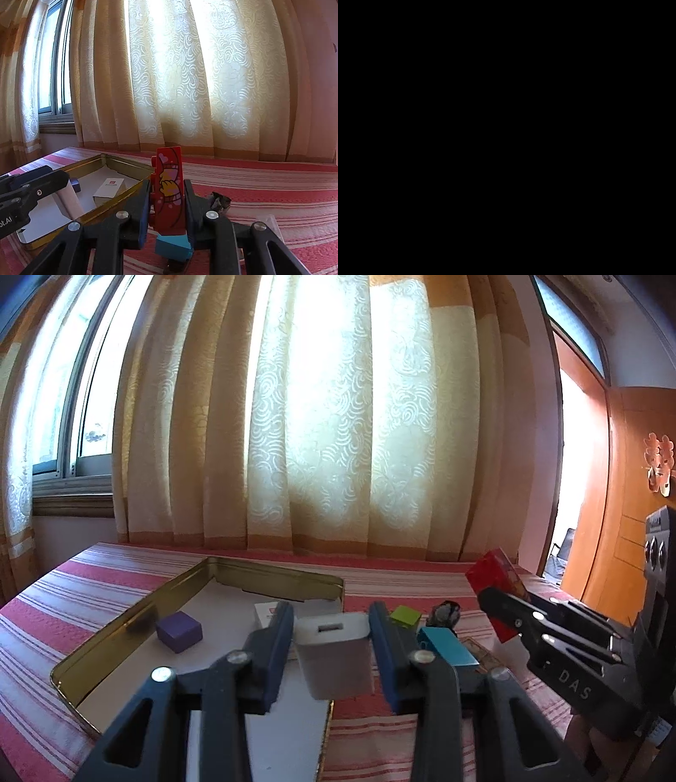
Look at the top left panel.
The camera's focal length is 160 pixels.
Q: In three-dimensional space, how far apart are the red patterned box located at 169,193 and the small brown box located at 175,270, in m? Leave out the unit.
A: 0.114
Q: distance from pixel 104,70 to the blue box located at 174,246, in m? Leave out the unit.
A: 0.573
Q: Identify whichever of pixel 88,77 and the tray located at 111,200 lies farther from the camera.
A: pixel 88,77
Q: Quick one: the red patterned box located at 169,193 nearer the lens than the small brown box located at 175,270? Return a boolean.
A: true
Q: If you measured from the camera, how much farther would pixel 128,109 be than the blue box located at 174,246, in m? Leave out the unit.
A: 0.392
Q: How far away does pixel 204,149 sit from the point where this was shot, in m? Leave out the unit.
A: 0.502
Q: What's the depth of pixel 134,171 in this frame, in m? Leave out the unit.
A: 0.360
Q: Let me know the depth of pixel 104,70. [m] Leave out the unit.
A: 0.516
